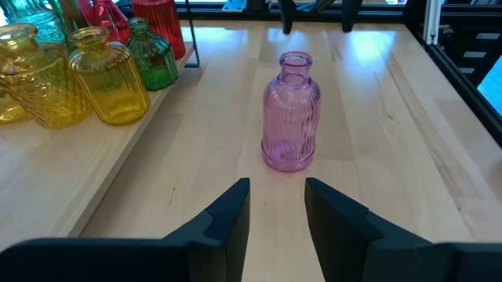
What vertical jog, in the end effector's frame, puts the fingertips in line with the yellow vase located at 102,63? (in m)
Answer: 0.046 m up
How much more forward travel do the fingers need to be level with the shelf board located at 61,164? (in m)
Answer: ~0.137 m
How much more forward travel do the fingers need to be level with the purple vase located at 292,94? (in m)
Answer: ~0.146 m
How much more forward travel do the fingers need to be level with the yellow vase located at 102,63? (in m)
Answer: ~0.163 m
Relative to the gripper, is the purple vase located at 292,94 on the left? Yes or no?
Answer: No
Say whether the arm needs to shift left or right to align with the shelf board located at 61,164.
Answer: Left
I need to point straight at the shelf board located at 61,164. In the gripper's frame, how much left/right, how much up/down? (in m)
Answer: 0.207 m left, 0.052 m down
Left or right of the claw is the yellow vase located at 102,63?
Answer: Left
